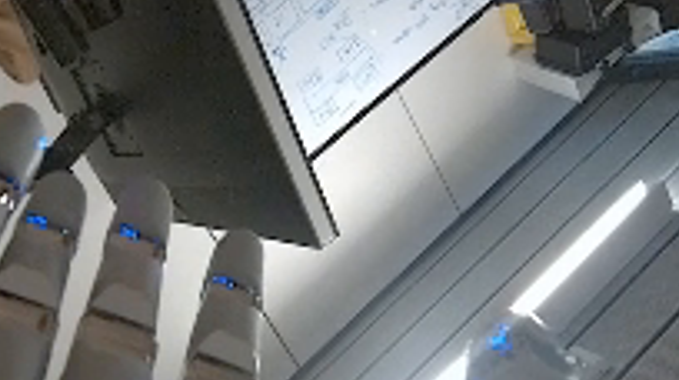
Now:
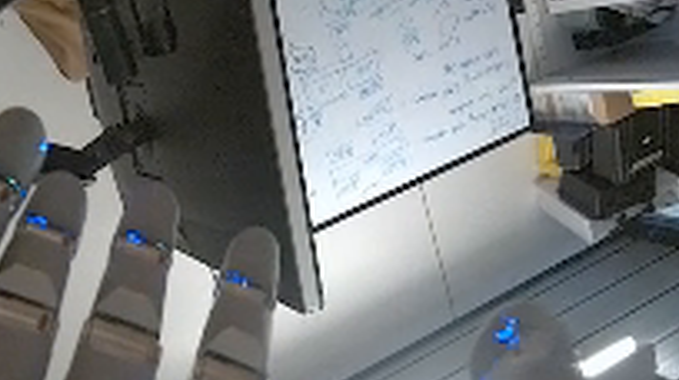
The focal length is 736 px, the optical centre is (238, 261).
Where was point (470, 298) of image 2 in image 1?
[472, 189]
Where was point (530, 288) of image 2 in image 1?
[528, 162]
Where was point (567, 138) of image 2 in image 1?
[533, 1]
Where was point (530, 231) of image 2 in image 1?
[517, 105]
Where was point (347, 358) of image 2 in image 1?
[361, 283]
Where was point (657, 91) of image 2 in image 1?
out of view
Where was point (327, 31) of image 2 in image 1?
out of view
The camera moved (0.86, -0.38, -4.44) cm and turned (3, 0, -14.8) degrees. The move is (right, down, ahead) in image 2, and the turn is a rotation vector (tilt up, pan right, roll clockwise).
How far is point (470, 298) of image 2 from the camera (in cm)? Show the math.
Same point in image 1: (472, 189)
Lens distortion: small
Corrected for the turn = (472, 189) rotated by (-3, 0, 14.8) degrees = (477, 289)
Disparity in y = 289 - 298 = -9 px, too small to triangulate
Estimated depth ≈ 299.2 cm
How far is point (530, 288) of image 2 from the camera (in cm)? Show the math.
Same point in image 1: (528, 162)
Lens distortion: small, but non-square pixels can throw off triangulation
Estimated depth ≈ 303.8 cm
